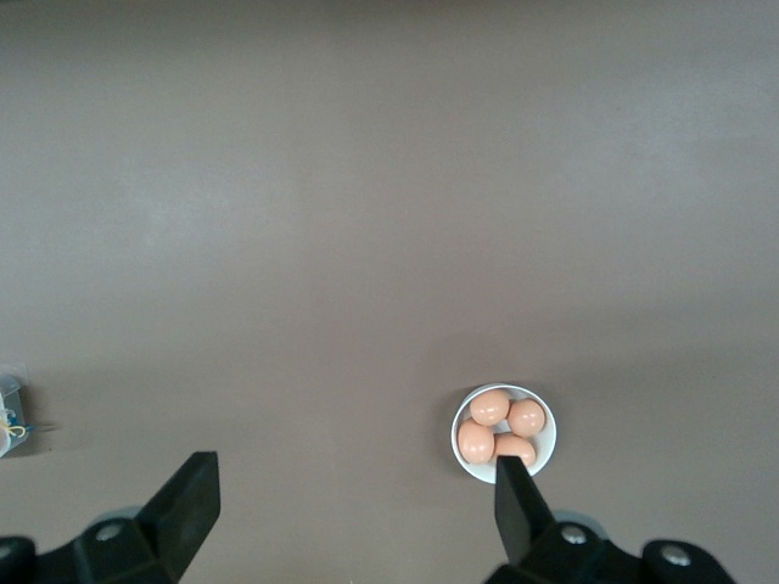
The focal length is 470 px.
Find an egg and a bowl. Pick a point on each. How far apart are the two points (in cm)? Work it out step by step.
Egg: at (475, 437), depth ≈ 53.2 cm
Bowl: at (544, 441), depth ≈ 54.0 cm
Offset across the image ≈ 8.2 cm
Depth offset = 54.0 - 53.2 = 0.8 cm
Distance = sqrt(offset across the image^2 + depth offset^2) = sqrt(8.2^2 + 0.8^2) = 8.2 cm
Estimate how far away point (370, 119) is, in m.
0.541
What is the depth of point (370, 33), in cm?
53.0
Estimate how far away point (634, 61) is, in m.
0.524
